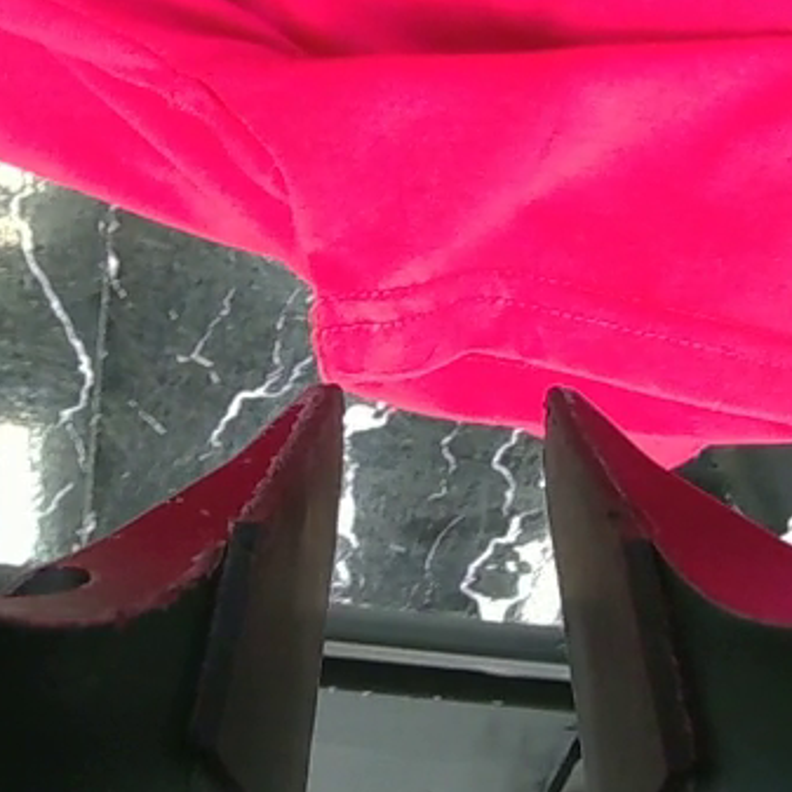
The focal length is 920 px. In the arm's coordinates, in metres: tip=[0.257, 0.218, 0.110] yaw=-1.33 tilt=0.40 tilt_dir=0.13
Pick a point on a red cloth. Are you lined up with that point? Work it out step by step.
Red cloth: at (576, 34)
Spot straight below the gripper: (427, 258)
Error right in the picture ≈ 0.036 m
Error up in the picture ≈ 0.042 m
Picture right, in the arm's axes = (cos(yaw), sin(yaw)) = (cos(-1.33), sin(-1.33)) = (0.238, -0.971)
Picture up, in the arm's axes = (-sin(yaw), cos(yaw)) = (0.971, 0.238)
Move = error right × picture right + error up × picture up = 0.036 × (0.238, -0.971) + 0.042 × (0.971, 0.238) = (0.049, -0.025) m
New position = tip + move = (0.257, 0.218) + (0.049, -0.025) = (0.306, 0.193) m
Length of the move = √(0.049² + (-0.025)²) = 0.055 m
Lined up (within 0.02 m)? 0.055 ≥ 0.02, so no
